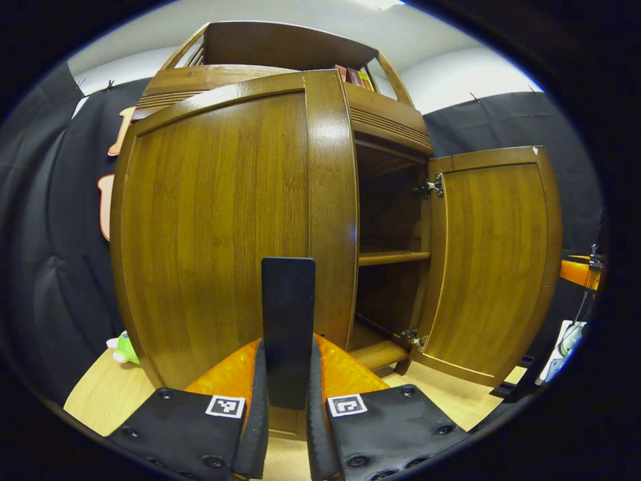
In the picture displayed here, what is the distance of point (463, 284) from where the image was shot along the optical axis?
0.340 meters

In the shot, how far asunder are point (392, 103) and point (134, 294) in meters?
0.615

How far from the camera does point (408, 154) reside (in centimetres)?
38.9

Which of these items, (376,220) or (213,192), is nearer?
(213,192)

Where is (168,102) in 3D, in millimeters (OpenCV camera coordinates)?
(-206, -235, 187)

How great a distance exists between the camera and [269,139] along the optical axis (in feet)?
0.533

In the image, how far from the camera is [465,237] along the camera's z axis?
13.36 inches

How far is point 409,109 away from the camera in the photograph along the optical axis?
39.0cm

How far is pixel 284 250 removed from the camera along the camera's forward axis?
0.545ft

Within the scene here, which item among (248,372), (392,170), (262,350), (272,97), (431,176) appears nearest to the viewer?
(248,372)

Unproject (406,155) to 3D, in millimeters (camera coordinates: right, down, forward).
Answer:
(185, -195, 387)

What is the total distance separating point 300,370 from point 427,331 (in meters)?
0.419

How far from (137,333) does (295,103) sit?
1.193 ft

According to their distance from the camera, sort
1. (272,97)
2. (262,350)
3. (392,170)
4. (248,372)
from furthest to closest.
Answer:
1. (392,170)
2. (272,97)
3. (262,350)
4. (248,372)

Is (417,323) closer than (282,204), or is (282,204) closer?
(282,204)

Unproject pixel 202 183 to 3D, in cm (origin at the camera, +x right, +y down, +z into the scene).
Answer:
(-10.4, -6.0, 16.5)

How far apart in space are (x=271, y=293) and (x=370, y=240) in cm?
54.7

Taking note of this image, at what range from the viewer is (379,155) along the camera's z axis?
389mm

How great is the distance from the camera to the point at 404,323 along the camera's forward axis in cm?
48.0

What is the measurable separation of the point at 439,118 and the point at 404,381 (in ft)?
5.620

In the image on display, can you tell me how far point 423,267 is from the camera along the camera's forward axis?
43.6 centimetres

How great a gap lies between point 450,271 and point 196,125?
482mm

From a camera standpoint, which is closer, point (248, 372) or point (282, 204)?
point (248, 372)
